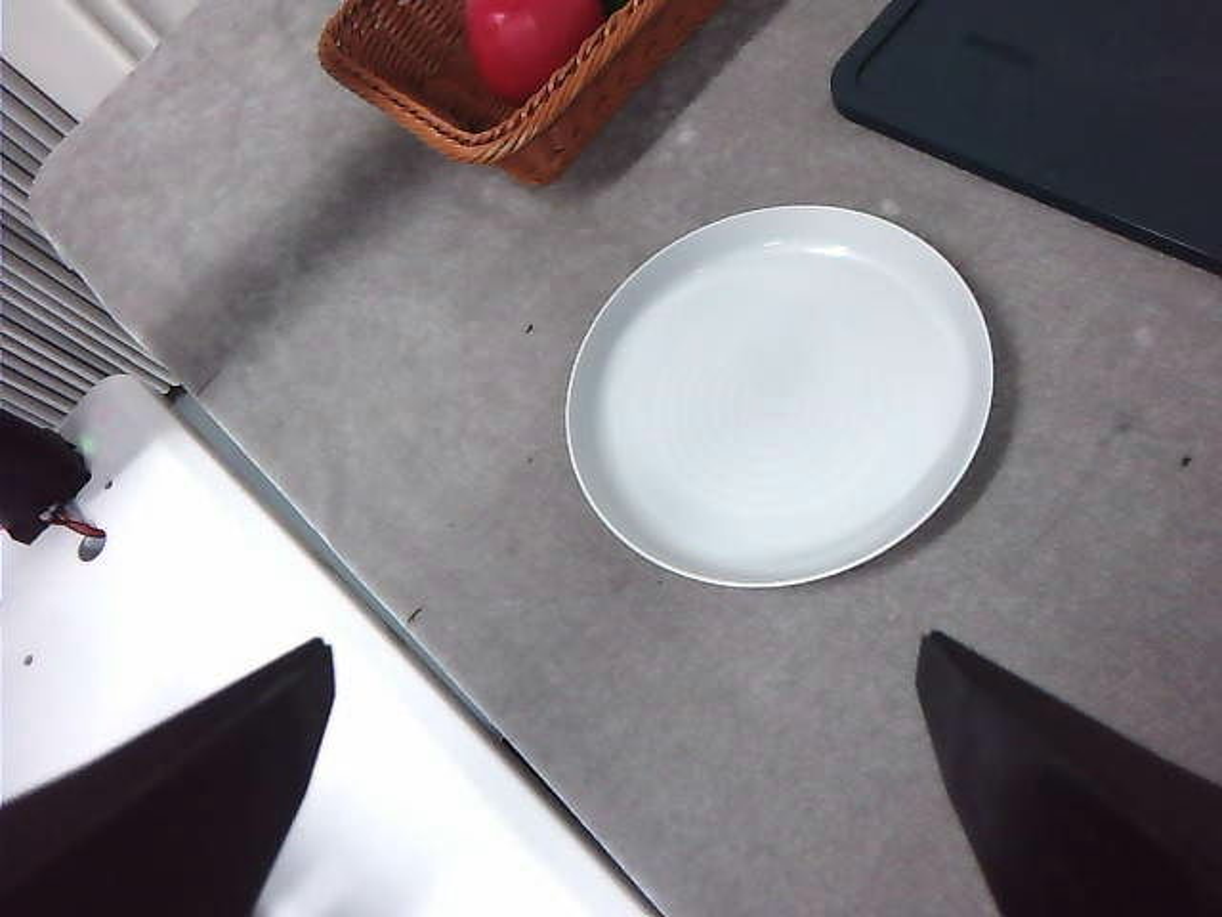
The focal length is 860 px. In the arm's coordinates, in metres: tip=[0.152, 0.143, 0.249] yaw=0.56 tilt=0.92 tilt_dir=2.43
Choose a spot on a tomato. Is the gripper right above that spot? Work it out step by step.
Tomato: pixel (520, 39)
Going straight down, the gripper lands at: (854, 822)
Gap right in the picture: about -0.114 m
Gap up in the picture: about 0.369 m
Picture right, in the arm's axes = (cos(yaw), sin(yaw)) = (cos(0.56), sin(0.56)) = (0.847, 0.531)
Picture up, in the arm's axes = (-sin(yaw), cos(yaw)) = (-0.531, 0.847)
Move = gap right * picture right + gap up * picture up = -0.114 * (0.847, 0.531) + 0.369 * (-0.531, 0.847) = (-0.292, 0.252) m
Goal = tip + move = (0.152, 0.143) + (-0.292, 0.252) = (-0.140, 0.395) m
Length of the move = sqrt((-0.292)^2 + 0.252^2) = 0.386 m
Lined up (within 0.02 m)? 0.386 >= 0.02, so no
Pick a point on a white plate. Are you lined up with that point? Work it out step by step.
White plate: pixel (783, 383)
Going straight down, the gripper lands at: (854, 822)
Gap right in the picture: about -0.007 m
Gap up in the picture: about 0.183 m
Picture right, in the arm's axes = (cos(yaw), sin(yaw)) = (cos(0.56), sin(0.56)) = (0.847, 0.531)
Picture up, in the arm's axes = (-sin(yaw), cos(yaw)) = (-0.531, 0.847)
Move = gap right * picture right + gap up * picture up = -0.007 * (0.847, 0.531) + 0.183 * (-0.531, 0.847) = (-0.103, 0.151) m
Goal = tip + move = (0.152, 0.143) + (-0.103, 0.151) = (0.049, 0.294) m
Length of the move = sqrt((-0.103)^2 + 0.151^2) = 0.183 m
Lined up (within 0.02 m)? 0.183 >= 0.02, so no
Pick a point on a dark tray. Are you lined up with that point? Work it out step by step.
Dark tray: pixel (1083, 104)
Going straight down, the gripper lands at: (854, 822)
Gap right in the picture: about 0.140 m
Gap up in the picture: about 0.296 m
Picture right, in the arm's axes = (cos(yaw), sin(yaw)) = (cos(0.56), sin(0.56)) = (0.847, 0.531)
Picture up, in the arm's axes = (-sin(yaw), cos(yaw)) = (-0.531, 0.847)
Move = gap right * picture right + gap up * picture up = 0.140 * (0.847, 0.531) + 0.296 * (-0.531, 0.847) = (-0.039, 0.325) m
Goal = tip + move = (0.152, 0.143) + (-0.039, 0.325) = (0.113, 0.468) m
Length of the move = sqrt((-0.039)^2 + 0.325^2) = 0.327 m
Lined up (within 0.02 m)? 0.327 >= 0.02, so no
